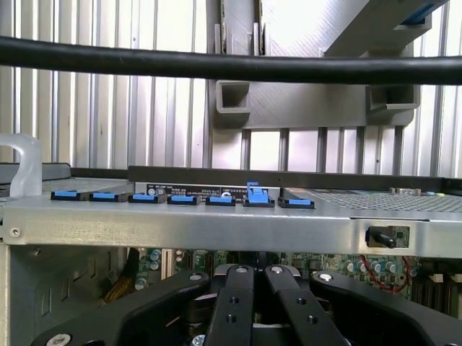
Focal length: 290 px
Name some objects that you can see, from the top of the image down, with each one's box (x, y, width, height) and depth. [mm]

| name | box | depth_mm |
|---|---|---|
| gray plastic bracket | [215, 80, 35, 45] | 274 |
| white plastic hook | [0, 133, 42, 65] | 153 |
| blue plastic latch | [247, 182, 22, 21] | 156 |
| blue plastic latch | [54, 191, 23, 7] | 146 |
| blue plastic latch | [92, 192, 24, 7] | 147 |
| blue plastic latch | [132, 194, 23, 6] | 147 |
| blue plastic latch | [171, 195, 22, 7] | 146 |
| blue plastic latch | [209, 196, 23, 7] | 147 |
| blue plastic latch | [288, 199, 24, 6] | 146 |
| green circuit board | [136, 249, 282, 49] | 277 |

